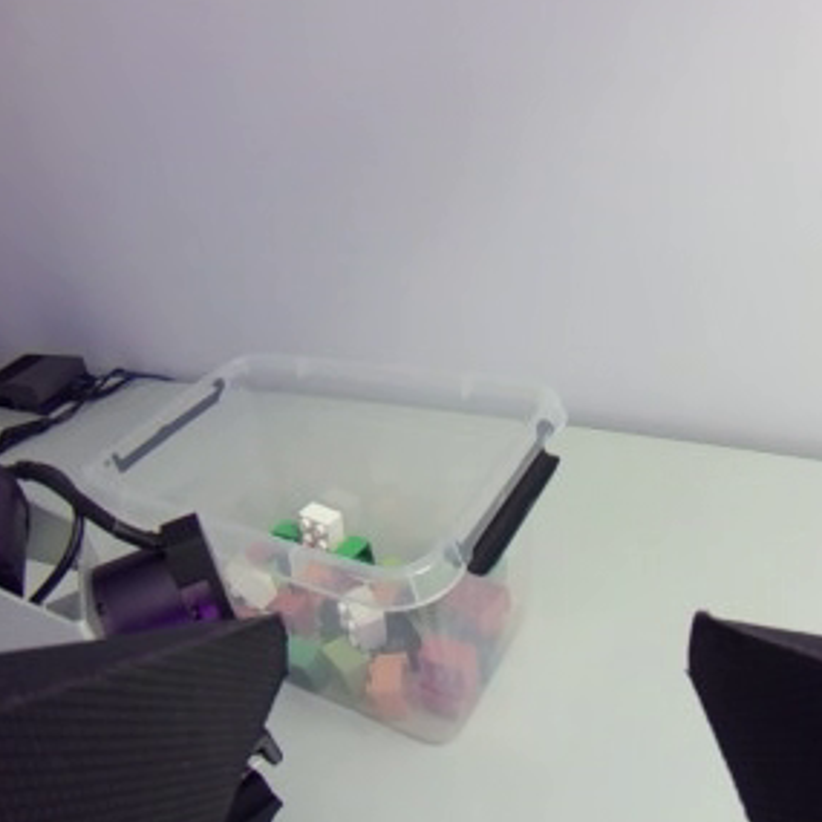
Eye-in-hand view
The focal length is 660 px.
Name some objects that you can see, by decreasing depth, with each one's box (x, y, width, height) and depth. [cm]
1. clear plastic box: [87, 355, 478, 386], 51.9 cm
2. white toy block: [297, 502, 49, 49], 51.7 cm
3. green toy block: [288, 635, 38, 54], 40.5 cm
4. green toy block: [323, 637, 46, 58], 36.5 cm
5. orange toy block: [366, 652, 44, 69], 36.1 cm
6. white toy block: [222, 562, 55, 47], 35.8 cm
7. white toy block: [337, 588, 49, 64], 32.6 cm

